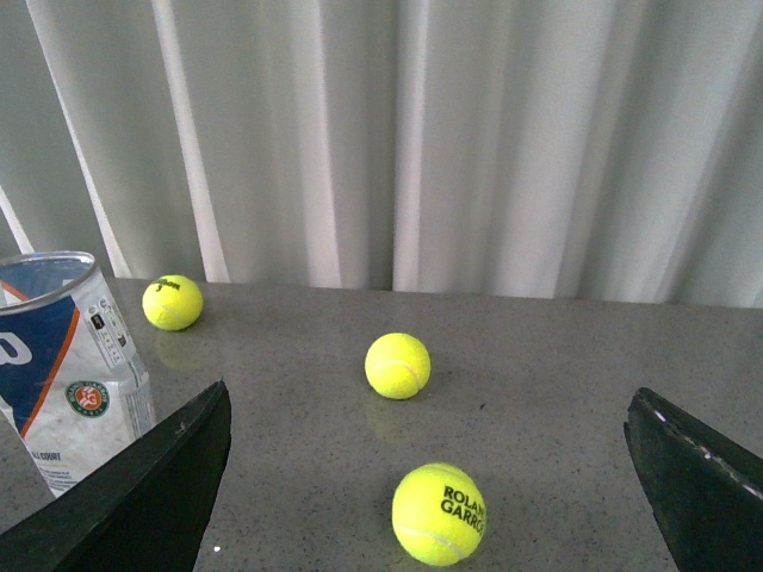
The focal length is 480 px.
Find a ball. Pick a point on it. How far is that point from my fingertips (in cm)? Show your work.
Where the fingertips would meet: at (419, 398), depth ≈ 10.0 cm
Ball: at (439, 514), depth ≈ 31.1 cm
Forward = object depth − fingertip depth = 31.1 − 10.0 = 21.1 cm
Right of the fingertips ≈ 3.0 cm
Down from the fingertips ≈ 12.4 cm
Distance = √(forward² + right² + down²) = √(21.1² + 3.0² + 12.4²) = 24.7 cm
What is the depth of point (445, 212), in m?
0.647
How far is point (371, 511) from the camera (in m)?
0.382
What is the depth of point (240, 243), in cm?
69.7
